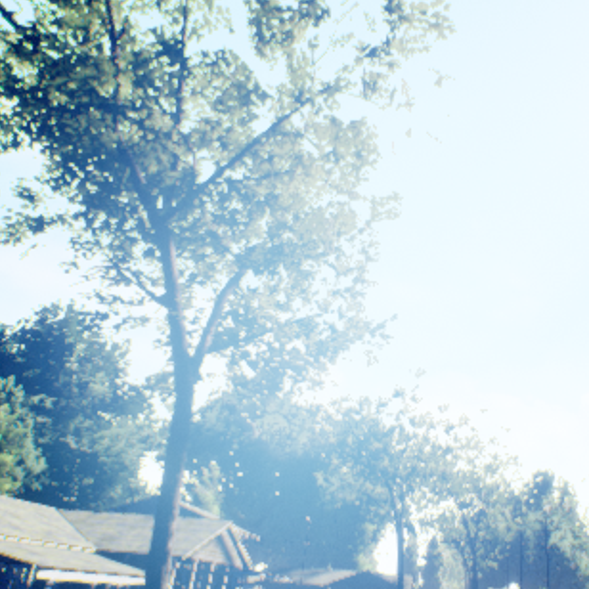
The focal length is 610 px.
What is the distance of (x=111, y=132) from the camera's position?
19.4 m

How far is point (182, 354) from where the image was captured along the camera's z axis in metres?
18.4

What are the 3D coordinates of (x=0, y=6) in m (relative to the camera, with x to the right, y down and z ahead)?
(-7.65, -7.80, 19.00)

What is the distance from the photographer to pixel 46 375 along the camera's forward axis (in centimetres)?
6924

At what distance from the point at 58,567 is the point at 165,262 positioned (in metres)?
11.4

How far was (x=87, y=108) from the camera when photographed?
634 inches

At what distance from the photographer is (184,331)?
61.2 feet

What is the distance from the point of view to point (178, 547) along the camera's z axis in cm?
3154

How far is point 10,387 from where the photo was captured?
6192cm

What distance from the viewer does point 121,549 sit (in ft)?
103

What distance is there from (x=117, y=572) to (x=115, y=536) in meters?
8.21

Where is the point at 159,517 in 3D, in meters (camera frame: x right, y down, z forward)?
(-3.27, 5.84, 16.72)

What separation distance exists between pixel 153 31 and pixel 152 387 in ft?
204

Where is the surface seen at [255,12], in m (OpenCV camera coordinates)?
(-0.78, -7.18, 16.45)

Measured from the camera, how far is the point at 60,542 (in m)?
29.1

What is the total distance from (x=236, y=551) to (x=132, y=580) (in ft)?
41.5
